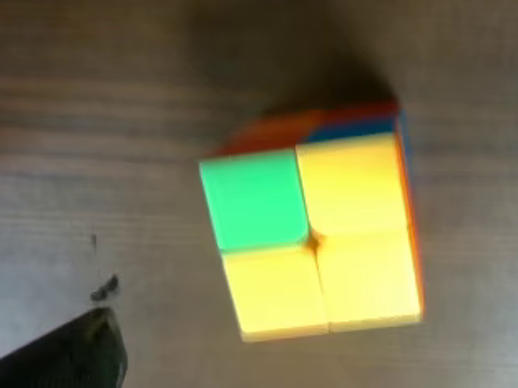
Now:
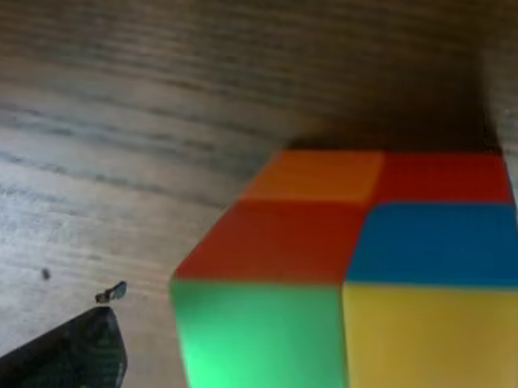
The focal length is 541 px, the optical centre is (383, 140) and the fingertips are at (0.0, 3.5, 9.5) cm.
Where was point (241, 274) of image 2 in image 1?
[241, 151]
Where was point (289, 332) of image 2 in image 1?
[270, 182]
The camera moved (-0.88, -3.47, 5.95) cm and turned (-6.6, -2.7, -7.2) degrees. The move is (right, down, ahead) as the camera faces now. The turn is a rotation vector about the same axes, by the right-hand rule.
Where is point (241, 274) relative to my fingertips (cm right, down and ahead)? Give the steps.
Same point in image 1: (241, 151)
Lens distortion: small
With the camera's turn undone = (241, 151) rotated by (6.6, 2.7, 7.2) degrees = (271, 73)
Shift in y = 73 - 274 = -201 px
Pixels from centre = 73 - 140 = -67 px
Depth = (focal length * move down - pixels from centre * move ahead) / shift = (541 * (-3.47) - (-67) * 5.95) / (-201) = (-1877.27 - (-398.65)) / (-201) = -1478.62 / (-201) = 7.4 cm
Right of the camera = (x - centre x) * depth / focal length = (241 - 383) * 7.4 / 541 = -1.9 cm
Down from the camera = (y - centre y) * depth / focal length = (274 - 140) * 7.4 / 541 = 1.8 cm
From the fingertips = (right, down, depth) - fingertips = (-1.9, 1.8, 7.4) - (0.0, 3.5, 9.5) = (-1.9, -1.7, -2.1) cm
If I closed now, would that point be between the fingertips? no
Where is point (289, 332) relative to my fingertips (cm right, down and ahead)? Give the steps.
Same point in image 1: (270, 182)
Lens distortion: small
With the camera's turn undone = (270, 182) rotated by (6.6, 2.7, 7.2) degrees = (296, 107)
Shift in y = 107 - 332 = -225 px
Pixels from centre = 107 - 140 = -33 px
Depth = (focal length * move down - pixels from centre * move ahead) / shift = (541 * (-3.47) - (-33) * 5.95) / (-225) = (-1877.27 - (-196.35)) / (-225) = -1680.92 / (-225) = 7.5 cm
Right of the camera = (x - centre x) * depth / focal length = (289 - 383) * 7.5 / 541 = -1.3 cm
Down from the camera = (y - centre y) * depth / focal length = (332 - 140) * 7.5 / 541 = 2.7 cm
From the fingertips = (right, down, depth) - fingertips = (-1.3, 2.7, 7.5) - (0.0, 3.5, 9.5) = (-1.3, -0.8, -2.0) cm
If I closed now, would that point be between the fingertips? maybe
